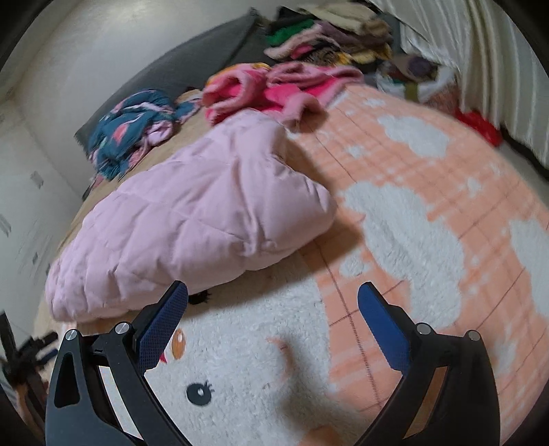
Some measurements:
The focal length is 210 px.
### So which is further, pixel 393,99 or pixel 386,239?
pixel 393,99

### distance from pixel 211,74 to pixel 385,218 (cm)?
186.1

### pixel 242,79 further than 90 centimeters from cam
no

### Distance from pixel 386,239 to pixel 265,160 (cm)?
13.0

